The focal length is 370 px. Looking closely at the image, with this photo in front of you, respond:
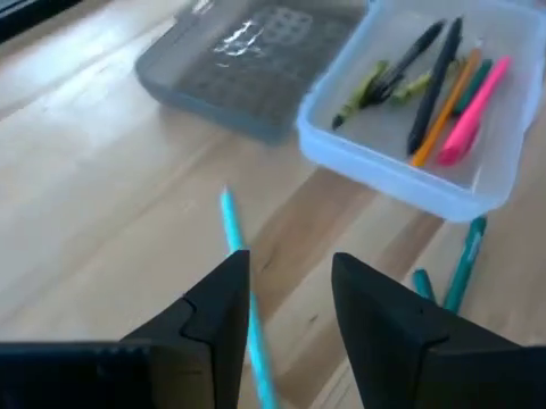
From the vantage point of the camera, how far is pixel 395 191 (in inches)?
9.22

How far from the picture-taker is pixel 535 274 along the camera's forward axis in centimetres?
21.9

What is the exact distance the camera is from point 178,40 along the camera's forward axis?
30.6 centimetres

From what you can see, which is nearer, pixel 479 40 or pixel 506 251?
pixel 506 251

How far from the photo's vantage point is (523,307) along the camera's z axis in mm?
209

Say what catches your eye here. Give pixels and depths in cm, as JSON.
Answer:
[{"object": "light blue pencil", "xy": [233, 230], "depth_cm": 23.3}]

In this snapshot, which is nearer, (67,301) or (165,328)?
(165,328)

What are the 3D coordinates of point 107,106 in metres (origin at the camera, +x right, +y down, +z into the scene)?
(-0.134, -0.080, 0.294)

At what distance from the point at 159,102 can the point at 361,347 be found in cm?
26.5

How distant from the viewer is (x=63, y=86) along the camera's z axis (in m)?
0.31

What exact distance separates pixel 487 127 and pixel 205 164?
21.3 centimetres

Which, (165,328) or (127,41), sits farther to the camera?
(127,41)

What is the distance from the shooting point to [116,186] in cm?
25.3

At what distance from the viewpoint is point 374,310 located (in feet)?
0.25

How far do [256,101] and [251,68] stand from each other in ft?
0.13

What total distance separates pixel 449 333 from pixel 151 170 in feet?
0.77

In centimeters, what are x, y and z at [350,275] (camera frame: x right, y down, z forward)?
(1.9, 1.7, 9.0)

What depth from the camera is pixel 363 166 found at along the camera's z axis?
22.9 cm
